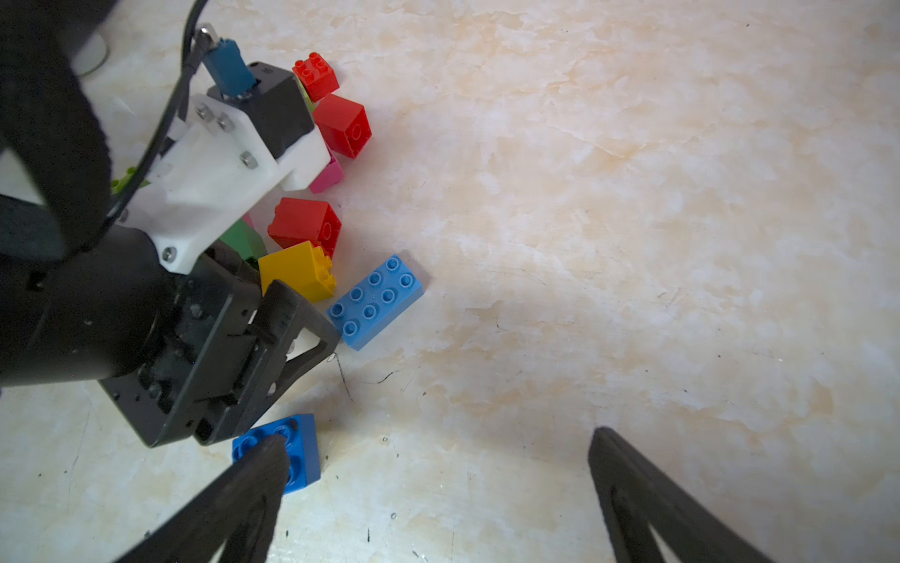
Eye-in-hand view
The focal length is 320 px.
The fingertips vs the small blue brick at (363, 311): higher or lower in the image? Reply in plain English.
In the image, the fingertips appear lower than the small blue brick at (363, 311).
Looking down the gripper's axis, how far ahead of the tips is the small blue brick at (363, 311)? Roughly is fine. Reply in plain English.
Close to 5in.
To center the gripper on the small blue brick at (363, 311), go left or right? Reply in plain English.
Hmm, left.
